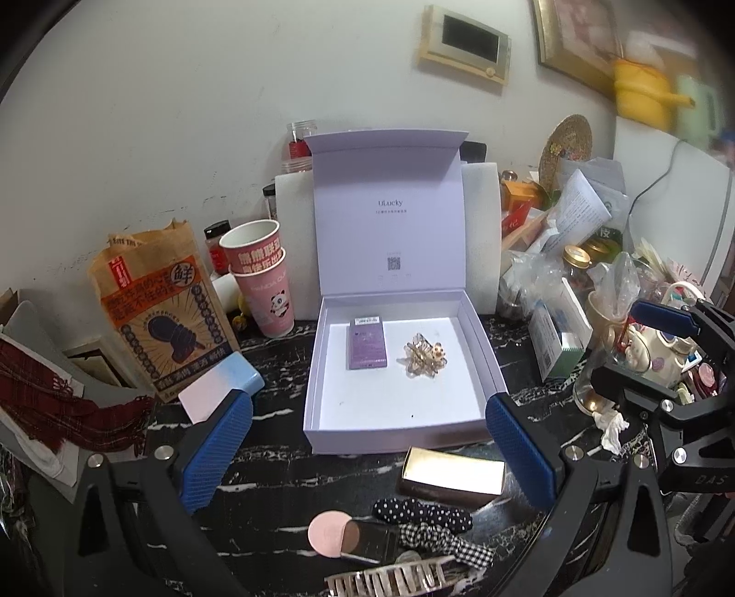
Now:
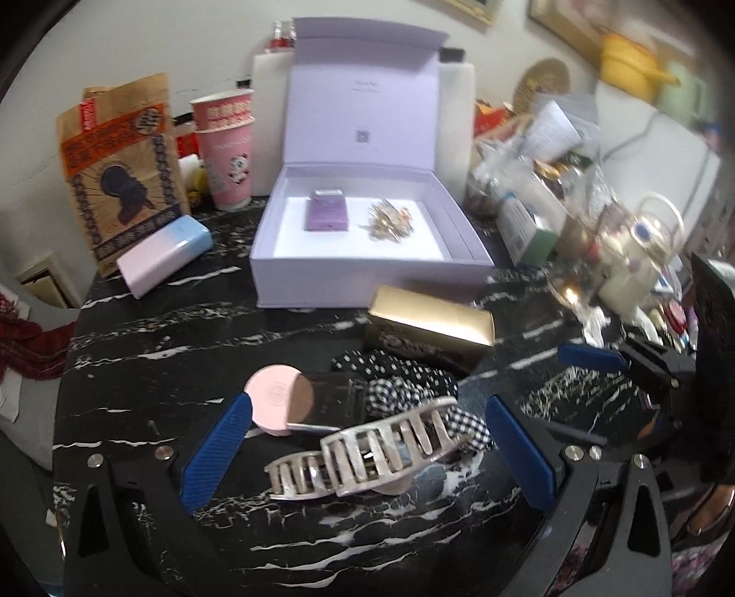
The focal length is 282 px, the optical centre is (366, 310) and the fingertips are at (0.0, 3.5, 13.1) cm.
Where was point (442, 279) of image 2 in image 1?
[467, 429]
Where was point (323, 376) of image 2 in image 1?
[366, 523]
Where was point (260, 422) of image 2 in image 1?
[320, 551]
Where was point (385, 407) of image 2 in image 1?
[411, 544]
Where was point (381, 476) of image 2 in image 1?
[402, 594]
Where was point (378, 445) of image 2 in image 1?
[401, 577]
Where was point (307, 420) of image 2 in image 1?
[355, 552]
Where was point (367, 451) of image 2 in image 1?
[393, 580]
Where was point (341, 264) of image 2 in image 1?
[379, 432]
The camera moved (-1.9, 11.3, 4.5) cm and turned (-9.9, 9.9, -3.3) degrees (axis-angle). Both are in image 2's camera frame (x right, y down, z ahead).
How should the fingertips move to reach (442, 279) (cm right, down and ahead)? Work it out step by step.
Match in image 1: (467, 429)
Lens distortion: too large to triangulate
Depth ≈ 26.0 cm
Right of the camera ≈ 7.2 cm
Down from the camera ≈ -2.9 cm
Offset = (right, down, depth) − fingertips = (7.2, -2.9, 26.0) − (0.0, 3.5, 13.1) = (7.2, -6.4, 12.9) cm
Between the fingers? no
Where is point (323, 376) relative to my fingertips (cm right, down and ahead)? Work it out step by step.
Match in image 1: (366, 523)
Lens distortion: too large to triangulate
Depth ≈ 19.2 cm
Right of the camera = (x − centre x) × depth ÷ focal length = (323 − 366) × 19.2 ÷ 282 = -2.9 cm
Down from the camera = (y − centre y) × depth ÷ focal length = (376 − 310) × 19.2 ÷ 282 = 4.5 cm
Offset = (right, down, depth) − fingertips = (-2.9, 4.5, 19.2) − (0.0, 3.5, 13.1) = (-2.9, 1.0, 6.1) cm
Between the fingers? no
